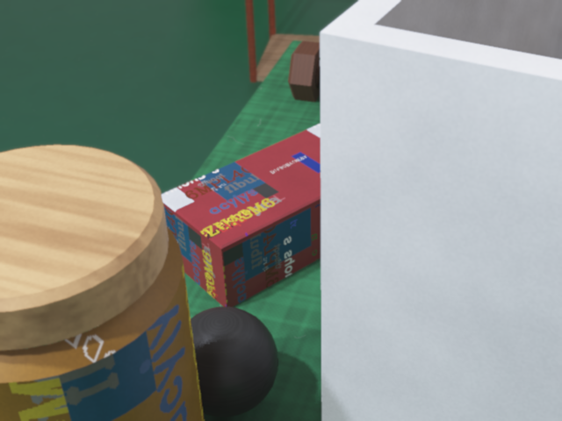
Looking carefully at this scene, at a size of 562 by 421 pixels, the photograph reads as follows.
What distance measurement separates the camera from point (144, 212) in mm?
192

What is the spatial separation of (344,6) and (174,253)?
2.05 meters

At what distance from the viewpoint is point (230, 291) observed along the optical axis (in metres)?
0.34

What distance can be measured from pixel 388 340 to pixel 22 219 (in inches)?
3.73

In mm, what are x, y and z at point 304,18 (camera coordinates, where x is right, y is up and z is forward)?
(60, 498, 2117)

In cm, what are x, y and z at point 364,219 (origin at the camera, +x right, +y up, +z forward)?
(1.9, -0.2, 18.9)

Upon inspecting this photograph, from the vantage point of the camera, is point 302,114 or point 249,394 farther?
point 302,114

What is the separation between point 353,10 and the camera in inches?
6.96

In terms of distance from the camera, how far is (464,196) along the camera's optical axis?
0.17m

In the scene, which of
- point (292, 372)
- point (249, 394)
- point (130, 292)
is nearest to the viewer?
point (130, 292)

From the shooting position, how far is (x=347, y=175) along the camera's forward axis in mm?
185

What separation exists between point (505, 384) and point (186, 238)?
0.19 meters

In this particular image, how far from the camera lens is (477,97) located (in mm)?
158

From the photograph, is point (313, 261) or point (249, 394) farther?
point (313, 261)

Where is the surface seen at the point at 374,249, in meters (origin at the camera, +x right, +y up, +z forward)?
(0.022, -0.009, 0.193)

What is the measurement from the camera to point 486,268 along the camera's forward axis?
179mm

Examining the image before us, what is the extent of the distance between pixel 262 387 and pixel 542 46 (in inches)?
7.15

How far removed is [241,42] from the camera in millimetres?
2011

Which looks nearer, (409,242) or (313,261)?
(409,242)

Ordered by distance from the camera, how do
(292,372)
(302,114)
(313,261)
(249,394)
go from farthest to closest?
(302,114), (313,261), (292,372), (249,394)

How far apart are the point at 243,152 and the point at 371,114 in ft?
0.93

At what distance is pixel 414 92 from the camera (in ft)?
0.54
